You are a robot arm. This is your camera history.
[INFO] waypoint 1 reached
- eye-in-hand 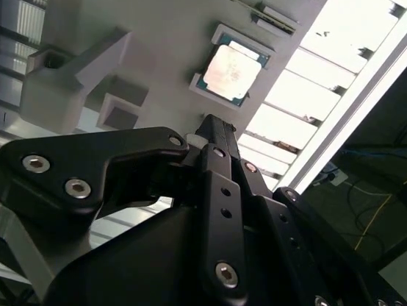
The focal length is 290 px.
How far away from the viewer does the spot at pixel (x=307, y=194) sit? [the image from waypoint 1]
Maybe 1.425 m.

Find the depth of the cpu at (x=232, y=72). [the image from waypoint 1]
The camera is 0.263 m from the cpu at (x=232, y=72).

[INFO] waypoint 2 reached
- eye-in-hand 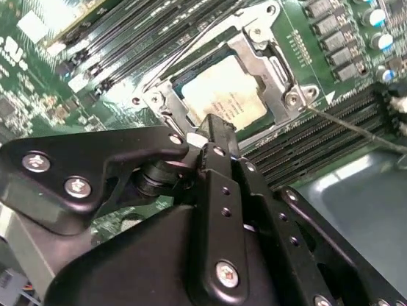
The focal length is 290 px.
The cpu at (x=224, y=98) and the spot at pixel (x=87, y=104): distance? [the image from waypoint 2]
Estimated: 0.087 m.

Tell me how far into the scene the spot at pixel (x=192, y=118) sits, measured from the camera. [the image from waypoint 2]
About 0.183 m from the camera.

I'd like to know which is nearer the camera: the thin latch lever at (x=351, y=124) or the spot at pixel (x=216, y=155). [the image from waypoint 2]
That's the spot at pixel (x=216, y=155).

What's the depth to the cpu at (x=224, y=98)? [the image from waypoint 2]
That's 0.176 m.

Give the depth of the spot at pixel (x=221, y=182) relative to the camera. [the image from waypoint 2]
Maybe 0.097 m.

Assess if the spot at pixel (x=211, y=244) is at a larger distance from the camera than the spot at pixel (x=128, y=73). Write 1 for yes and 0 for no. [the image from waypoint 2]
0

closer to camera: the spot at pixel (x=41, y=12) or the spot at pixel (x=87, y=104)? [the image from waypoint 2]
The spot at pixel (x=41, y=12), I think.

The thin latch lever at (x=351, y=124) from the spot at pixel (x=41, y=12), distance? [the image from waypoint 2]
I'd say 0.201 m.

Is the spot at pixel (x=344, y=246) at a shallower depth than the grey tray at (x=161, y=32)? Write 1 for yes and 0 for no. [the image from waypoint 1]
1

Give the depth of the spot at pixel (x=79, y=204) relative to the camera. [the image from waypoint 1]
It's 0.067 m away.

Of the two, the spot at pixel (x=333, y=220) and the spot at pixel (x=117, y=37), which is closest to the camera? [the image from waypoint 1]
The spot at pixel (x=117, y=37), by the look of it.

